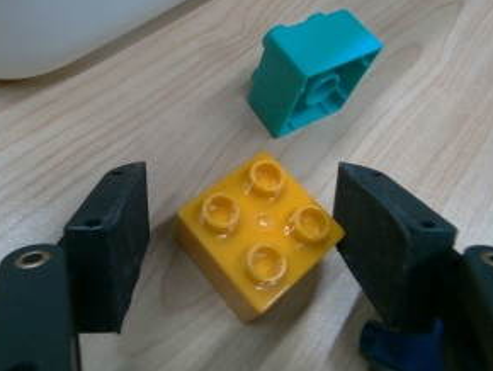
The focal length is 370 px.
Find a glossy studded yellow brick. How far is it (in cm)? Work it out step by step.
Pixel: (259, 235)
Endpoints: (206, 275), (309, 193)
Span in pixels = sqrt((309 - 206)**2 + (275 - 193)**2) = 132 px
Real span ~ 3.5 cm
Depth = focal length * real span / span in pixels = 370 * 3.5 / 132 = 9.8 cm
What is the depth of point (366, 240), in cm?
8.0
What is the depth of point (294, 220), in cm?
8.4
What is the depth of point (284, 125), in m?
0.124
